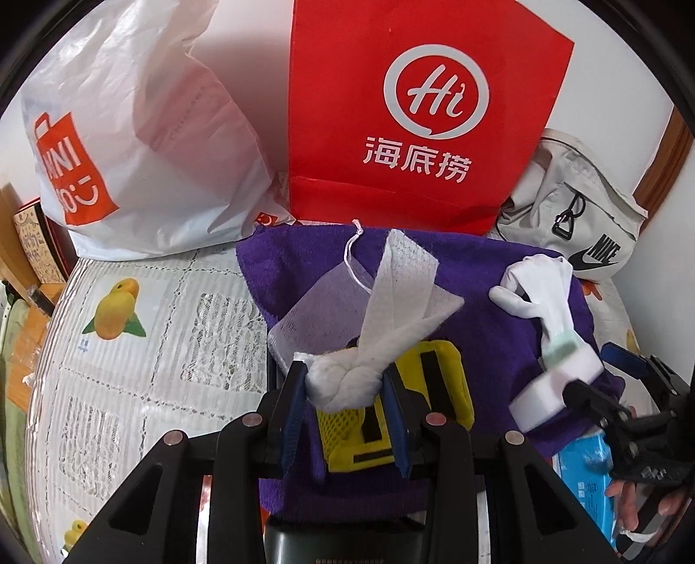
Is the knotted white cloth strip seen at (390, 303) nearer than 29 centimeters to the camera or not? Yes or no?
Yes.
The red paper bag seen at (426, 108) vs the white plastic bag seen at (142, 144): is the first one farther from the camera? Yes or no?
Yes.
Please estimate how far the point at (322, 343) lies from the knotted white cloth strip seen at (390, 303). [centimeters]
6.9 centimeters.
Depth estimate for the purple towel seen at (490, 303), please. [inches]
9.1 inches.
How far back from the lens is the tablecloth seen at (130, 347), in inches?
6.6 inches.
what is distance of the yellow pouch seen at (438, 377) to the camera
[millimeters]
163 millimeters.
